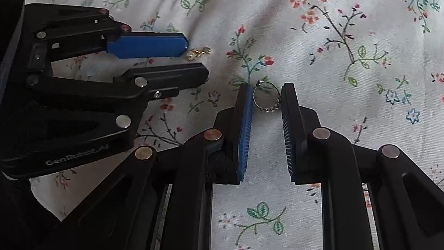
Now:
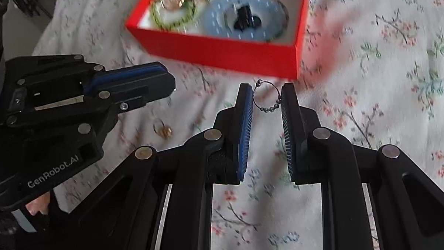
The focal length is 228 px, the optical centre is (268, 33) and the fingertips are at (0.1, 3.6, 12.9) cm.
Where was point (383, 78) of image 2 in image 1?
out of view
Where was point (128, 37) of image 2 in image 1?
out of view
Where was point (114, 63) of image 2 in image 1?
out of view
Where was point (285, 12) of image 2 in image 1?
out of view
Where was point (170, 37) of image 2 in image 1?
out of view
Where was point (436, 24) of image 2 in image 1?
out of view
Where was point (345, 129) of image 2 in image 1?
[317, 26]
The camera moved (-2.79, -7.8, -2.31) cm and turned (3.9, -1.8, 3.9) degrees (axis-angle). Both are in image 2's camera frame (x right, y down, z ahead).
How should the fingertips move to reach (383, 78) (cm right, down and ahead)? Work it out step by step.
In image 1: out of view, so can't triangulate
Estimated depth ~ 19.1 cm
Right of the camera ~ 10.7 cm
Down from the camera ~ 4.3 cm
From the fingertips = (right, down, depth) - fingertips = (10.7, 4.3, 19.1) - (0.1, 3.6, 12.9) = (10.6, 0.7, 6.2) cm
Would the fingertips close on that exact spot? no
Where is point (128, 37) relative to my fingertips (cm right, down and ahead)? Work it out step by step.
In image 1: out of view, so can't triangulate
Estimated depth ~ 26.1 cm
Right of the camera ~ -18.6 cm
Down from the camera ~ 0.6 cm
From the fingertips = (right, down, depth) - fingertips = (-18.6, 0.6, 26.1) - (0.1, 3.6, 12.9) = (-18.7, -3.0, 13.2) cm
Would the fingertips close on that exact spot? no
